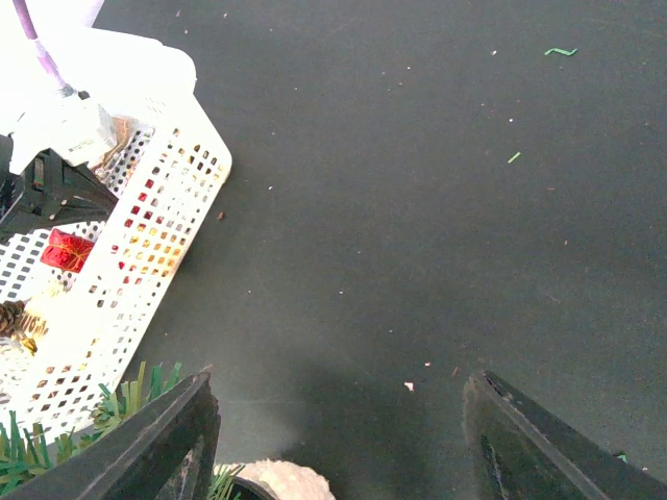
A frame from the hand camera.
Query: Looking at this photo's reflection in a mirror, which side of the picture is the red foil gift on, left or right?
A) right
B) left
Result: A)
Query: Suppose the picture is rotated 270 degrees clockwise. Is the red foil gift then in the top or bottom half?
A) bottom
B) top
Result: A)
